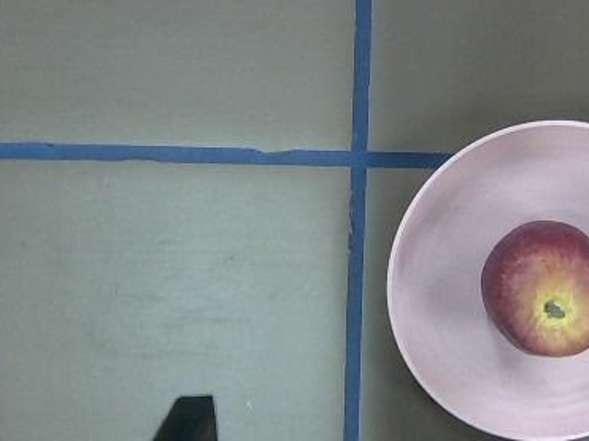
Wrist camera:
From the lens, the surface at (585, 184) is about 435 millimetres away.
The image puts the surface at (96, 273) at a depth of 482 millimetres.
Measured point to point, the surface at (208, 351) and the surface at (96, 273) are 85 millimetres apart.
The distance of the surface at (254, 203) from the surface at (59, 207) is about 120 millimetres.
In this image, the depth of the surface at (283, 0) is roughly 444 millimetres.
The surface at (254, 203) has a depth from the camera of 466 millimetres.
